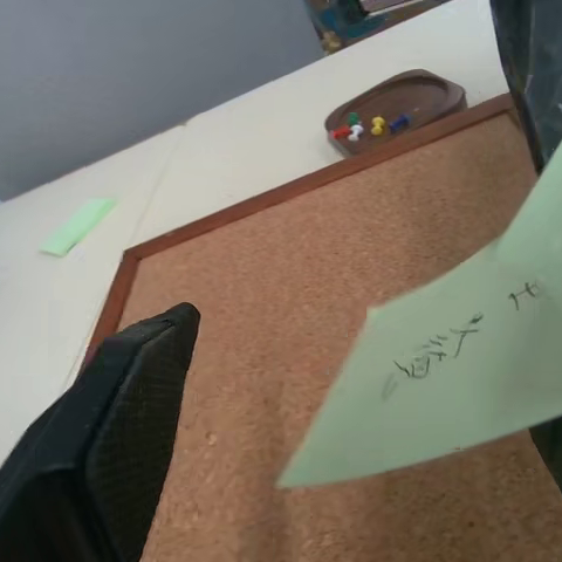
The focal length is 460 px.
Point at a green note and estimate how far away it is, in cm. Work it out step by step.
Pixel: (84, 219)
Opposite edges: (49, 253), (107, 199)
Size in pixels = sqrt((107 - 49)**2 + (253 - 199)**2) = 79 px
Real size ~ 7.9 cm
Distance from the camera = focal length * real size / size in pixels = 460 * 7.9 / 79 = 46.0 cm
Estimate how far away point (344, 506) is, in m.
0.15
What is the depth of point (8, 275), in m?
0.45
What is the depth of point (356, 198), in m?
0.27
